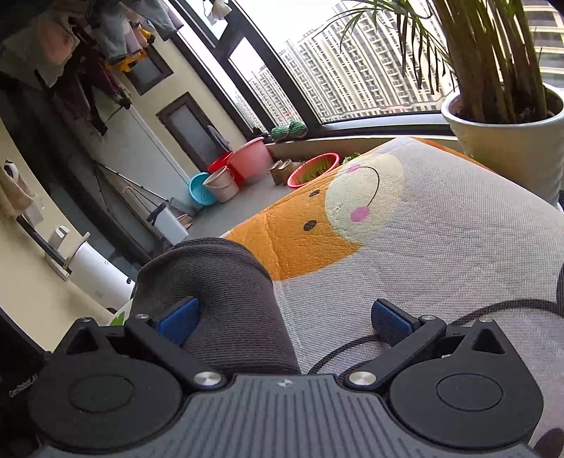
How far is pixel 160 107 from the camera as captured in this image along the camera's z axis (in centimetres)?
223.0

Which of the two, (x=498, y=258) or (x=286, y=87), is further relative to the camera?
(x=286, y=87)

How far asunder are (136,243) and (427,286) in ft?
7.02

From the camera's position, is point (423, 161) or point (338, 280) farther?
point (423, 161)

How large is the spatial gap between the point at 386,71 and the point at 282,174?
3.306ft

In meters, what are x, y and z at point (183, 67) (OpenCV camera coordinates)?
(-1.066, -1.811, 2.182)

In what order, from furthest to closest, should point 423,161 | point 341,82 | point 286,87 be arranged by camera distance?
point 286,87 → point 341,82 → point 423,161

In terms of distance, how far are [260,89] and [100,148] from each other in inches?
65.91

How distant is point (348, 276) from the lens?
17.7 centimetres

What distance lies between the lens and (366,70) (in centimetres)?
103.0

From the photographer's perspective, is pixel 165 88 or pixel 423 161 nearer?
pixel 423 161

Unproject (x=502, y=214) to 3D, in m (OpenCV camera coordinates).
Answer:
(0.139, -0.016, 0.125)

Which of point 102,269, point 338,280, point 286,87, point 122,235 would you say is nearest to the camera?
point 338,280

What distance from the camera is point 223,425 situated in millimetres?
41

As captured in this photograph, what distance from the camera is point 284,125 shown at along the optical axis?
1999 mm

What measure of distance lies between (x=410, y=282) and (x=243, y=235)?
0.711 feet

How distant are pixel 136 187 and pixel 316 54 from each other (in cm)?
208.4

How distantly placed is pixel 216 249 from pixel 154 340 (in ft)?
0.27

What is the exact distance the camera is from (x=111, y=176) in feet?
7.11

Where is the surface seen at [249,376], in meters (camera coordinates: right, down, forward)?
(-0.009, 0.033, 0.057)

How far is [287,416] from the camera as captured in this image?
0.04 meters

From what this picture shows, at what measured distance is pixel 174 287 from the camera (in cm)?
13.5

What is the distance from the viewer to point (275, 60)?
133.9cm
